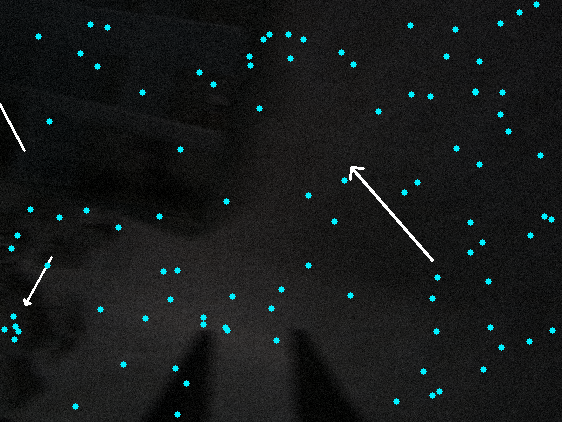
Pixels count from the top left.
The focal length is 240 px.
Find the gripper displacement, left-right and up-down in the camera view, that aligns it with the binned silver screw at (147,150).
left 78 millimeters / up 41 millimeters

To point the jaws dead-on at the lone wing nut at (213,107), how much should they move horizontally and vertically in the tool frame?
left 28 millimeters / up 67 millimeters

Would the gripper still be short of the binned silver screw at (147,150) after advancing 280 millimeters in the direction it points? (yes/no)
no

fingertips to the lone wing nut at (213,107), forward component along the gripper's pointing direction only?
158 millimeters

